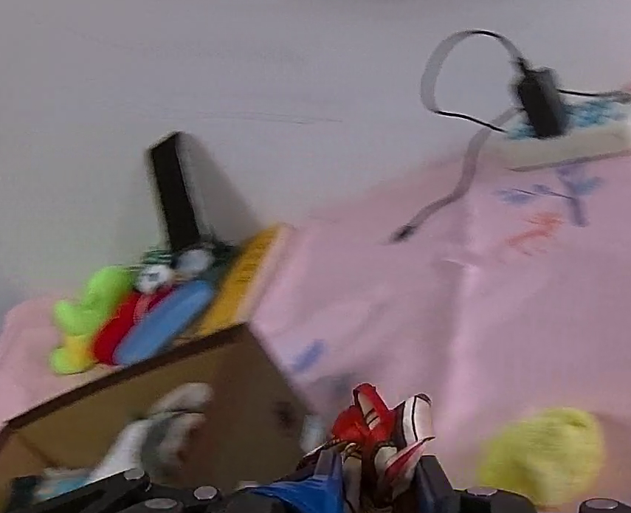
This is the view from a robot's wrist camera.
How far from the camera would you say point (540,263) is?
Somewhere near 412 millimeters.
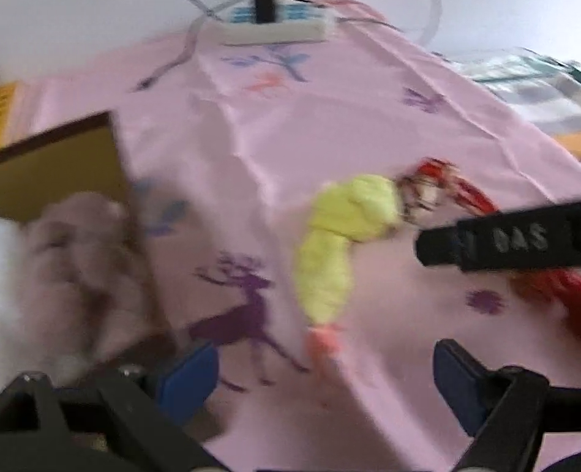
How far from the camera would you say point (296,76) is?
Somewhere near 535 millimeters.
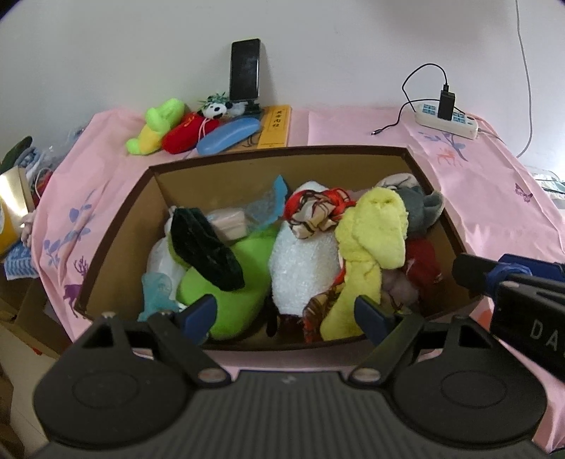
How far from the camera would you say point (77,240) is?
Somewhere near 382 millimeters.
